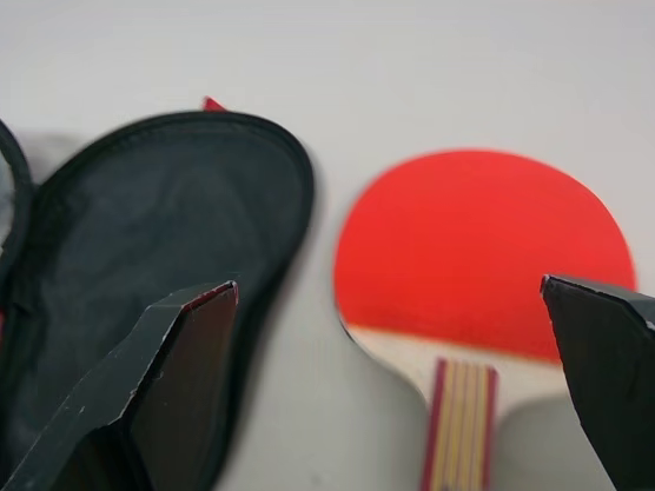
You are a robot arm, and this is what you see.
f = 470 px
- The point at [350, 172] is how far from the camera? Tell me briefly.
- About 10.9 in from the camera.
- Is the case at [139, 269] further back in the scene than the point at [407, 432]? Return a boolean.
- true
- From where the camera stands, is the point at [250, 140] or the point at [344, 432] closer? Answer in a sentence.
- The point at [344, 432] is closest.
